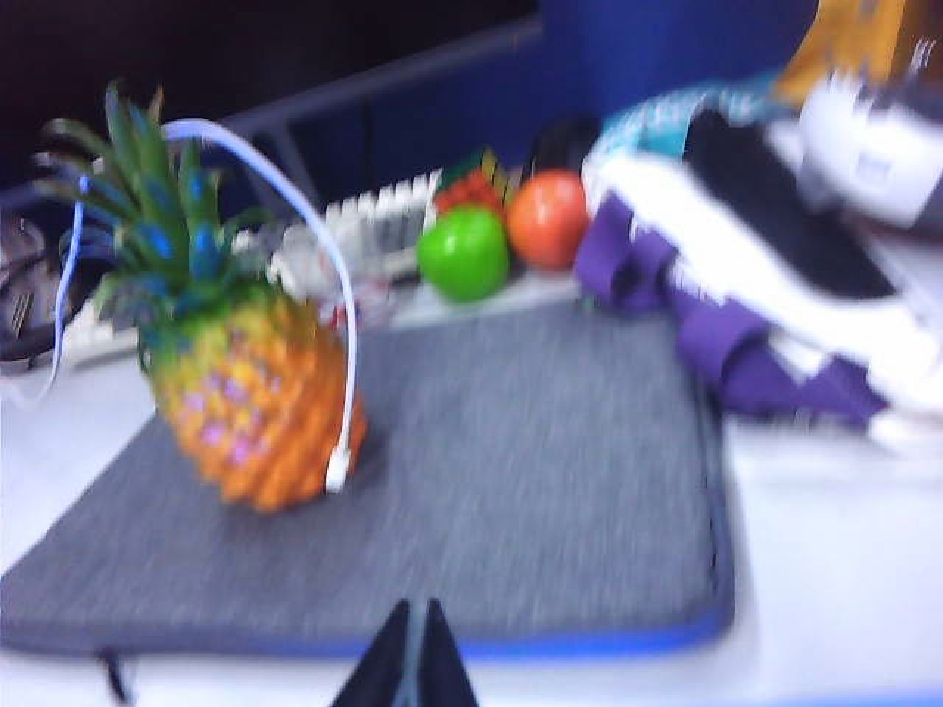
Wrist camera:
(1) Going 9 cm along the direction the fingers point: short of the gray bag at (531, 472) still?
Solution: yes
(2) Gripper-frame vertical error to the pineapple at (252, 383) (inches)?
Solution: For the arm to point straight at the pineapple at (252, 383), its up/down shift in the tool frame is 4.4 in down.
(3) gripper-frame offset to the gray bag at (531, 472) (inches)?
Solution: In the gripper's own frame, the offset from the fingertips to the gray bag at (531, 472) is 1.2 in to the right, 5.8 in down and 7.7 in forward.
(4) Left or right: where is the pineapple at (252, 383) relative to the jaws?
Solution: The pineapple at (252, 383) is positioned to the gripper's left.
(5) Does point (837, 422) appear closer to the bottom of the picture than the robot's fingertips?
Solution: No.
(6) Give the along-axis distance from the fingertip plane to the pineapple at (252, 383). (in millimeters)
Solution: Along the tool axis, the pineapple at (252, 383) sits beyond the tool tip by 219 mm.
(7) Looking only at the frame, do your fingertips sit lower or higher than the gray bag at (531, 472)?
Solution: In the frame, the fingertips appear lower than the gray bag at (531, 472).
